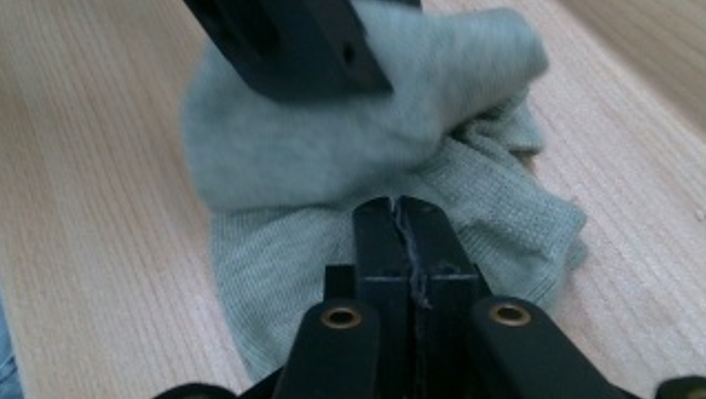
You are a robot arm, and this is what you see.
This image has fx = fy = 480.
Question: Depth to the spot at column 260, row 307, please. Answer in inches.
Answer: 3.9 inches

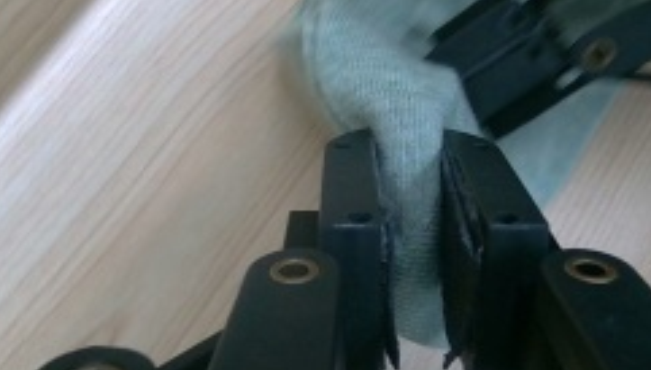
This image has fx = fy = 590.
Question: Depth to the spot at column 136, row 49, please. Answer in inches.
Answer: 5.6 inches

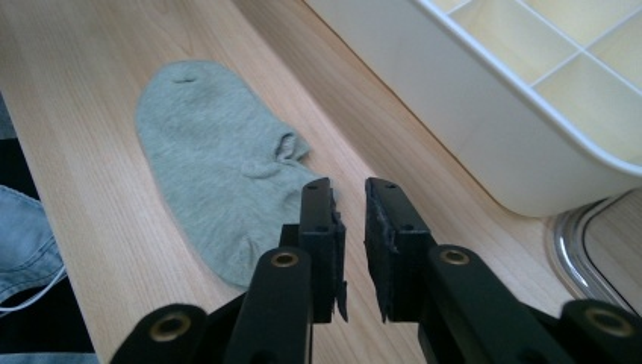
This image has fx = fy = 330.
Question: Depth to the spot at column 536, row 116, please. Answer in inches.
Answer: 4.7 inches

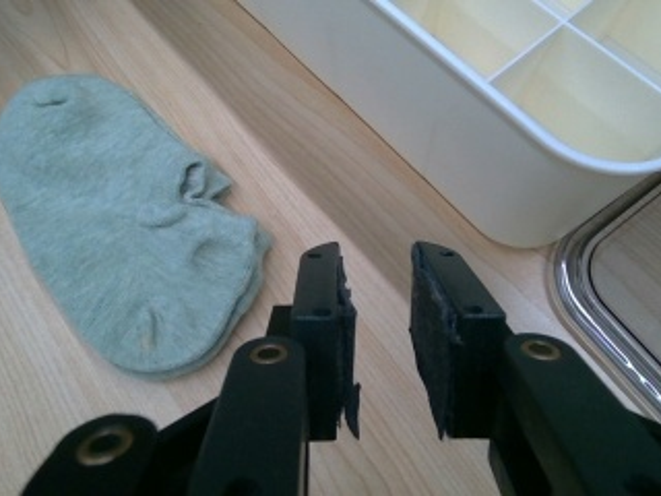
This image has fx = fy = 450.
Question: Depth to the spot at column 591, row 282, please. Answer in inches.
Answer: 7.0 inches

